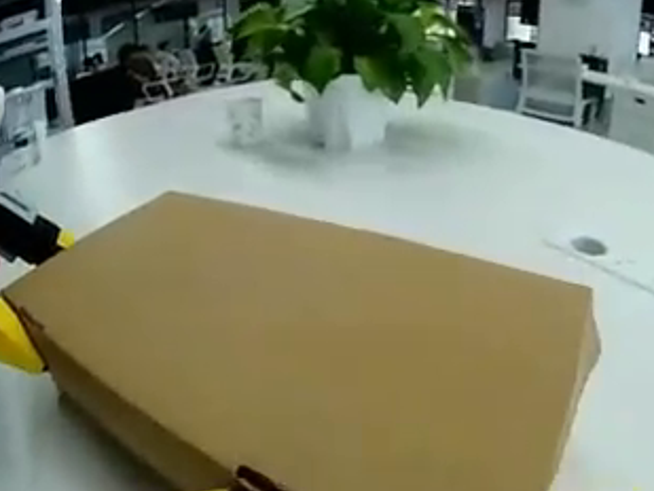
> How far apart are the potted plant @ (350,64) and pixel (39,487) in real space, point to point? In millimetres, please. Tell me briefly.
The 3D distance between the potted plant @ (350,64) and pixel (39,487) comes to 619 millimetres.
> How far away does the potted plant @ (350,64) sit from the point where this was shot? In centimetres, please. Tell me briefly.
The potted plant @ (350,64) sits 62 centimetres from the camera.
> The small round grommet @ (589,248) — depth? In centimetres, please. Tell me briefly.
The distance between the lens and the small round grommet @ (589,248) is 40 centimetres.
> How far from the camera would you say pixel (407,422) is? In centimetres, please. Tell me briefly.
Along the camera's viewing axis, pixel (407,422) is 12 centimetres out.
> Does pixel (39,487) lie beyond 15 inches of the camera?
No.
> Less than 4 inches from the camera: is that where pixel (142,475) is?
No.
